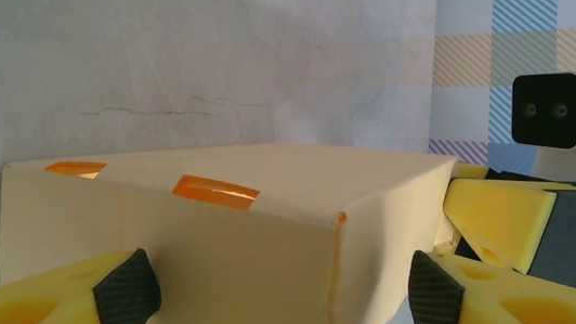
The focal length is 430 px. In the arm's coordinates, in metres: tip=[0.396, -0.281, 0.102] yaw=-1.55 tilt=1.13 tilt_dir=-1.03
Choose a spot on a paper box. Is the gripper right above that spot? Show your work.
Paper box: pixel (279, 247)
Spot straight below the gripper: (279, 274)
Error right in the picture ≈ -0.016 m
Error up in the picture ≈ 0.011 m
Picture right, in the arm's axes = (cos(yaw), sin(yaw)) = (cos(-1.55), sin(-1.55)) = (0.021, -1.000)
Picture up, in the arm's axes = (-sin(yaw), cos(yaw)) = (1.000, 0.021)
Move = error right × picture right + error up × picture up = -0.016 × (0.021, -1.000) + 0.011 × (1.000, 0.021) = (0.011, 0.016) m
New position = tip + move = (0.396, -0.281) + (0.011, 0.016) = (0.407, -0.265) m
Length of the move = √(0.011² + 0.016²) = 0.019 m
Lined up (within 0.02 m)? 0.019 < 0.02, so yes
